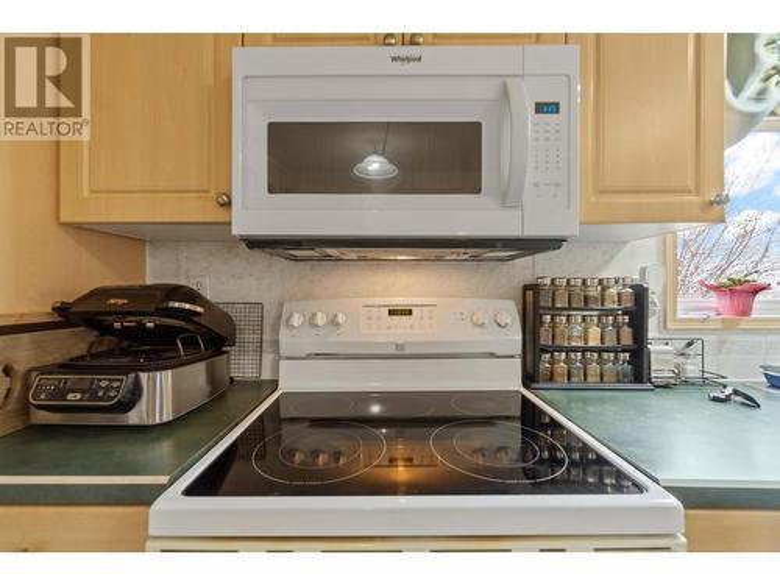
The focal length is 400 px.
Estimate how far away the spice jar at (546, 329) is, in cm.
113.1
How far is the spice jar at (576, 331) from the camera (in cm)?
113.1
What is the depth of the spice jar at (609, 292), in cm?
112.5
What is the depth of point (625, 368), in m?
1.135
